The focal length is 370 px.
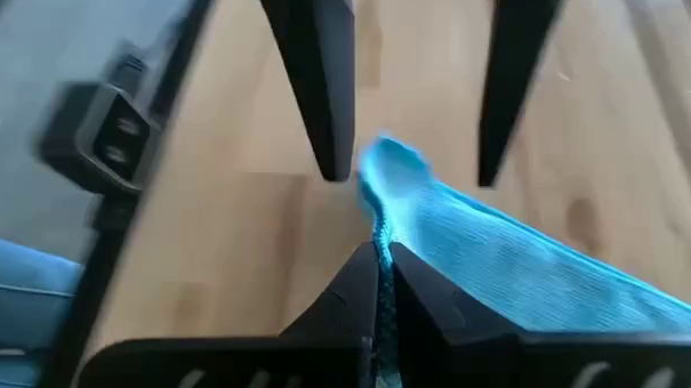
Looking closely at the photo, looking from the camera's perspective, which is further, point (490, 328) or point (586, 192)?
point (586, 192)

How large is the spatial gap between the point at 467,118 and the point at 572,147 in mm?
66

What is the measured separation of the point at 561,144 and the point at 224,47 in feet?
0.801

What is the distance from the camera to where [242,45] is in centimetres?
28.0

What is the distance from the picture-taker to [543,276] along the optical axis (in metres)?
0.183

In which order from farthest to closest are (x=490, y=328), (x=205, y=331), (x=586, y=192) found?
(x=586, y=192) → (x=205, y=331) → (x=490, y=328)

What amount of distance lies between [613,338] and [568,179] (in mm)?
211

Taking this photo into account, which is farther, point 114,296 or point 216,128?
point 216,128

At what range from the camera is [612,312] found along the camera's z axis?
0.175 m

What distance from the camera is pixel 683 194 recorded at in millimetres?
210

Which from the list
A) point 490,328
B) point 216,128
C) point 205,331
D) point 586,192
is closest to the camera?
point 490,328

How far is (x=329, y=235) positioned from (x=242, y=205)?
54 mm

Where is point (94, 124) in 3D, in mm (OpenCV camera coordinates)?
(-121, -33, 179)

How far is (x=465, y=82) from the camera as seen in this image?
0.255 meters

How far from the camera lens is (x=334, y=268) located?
0.197 meters

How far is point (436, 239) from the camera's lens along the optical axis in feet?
0.591

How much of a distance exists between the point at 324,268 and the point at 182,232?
84 millimetres

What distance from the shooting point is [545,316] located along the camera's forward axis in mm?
174

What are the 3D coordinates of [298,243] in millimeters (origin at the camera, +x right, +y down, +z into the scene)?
(-26, 27, 204)

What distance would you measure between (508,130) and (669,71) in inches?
10.21

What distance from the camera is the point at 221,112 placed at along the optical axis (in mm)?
250

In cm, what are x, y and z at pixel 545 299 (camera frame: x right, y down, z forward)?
(9.7, 5.1, 17.8)

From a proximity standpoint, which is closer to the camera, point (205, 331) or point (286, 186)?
point (205, 331)
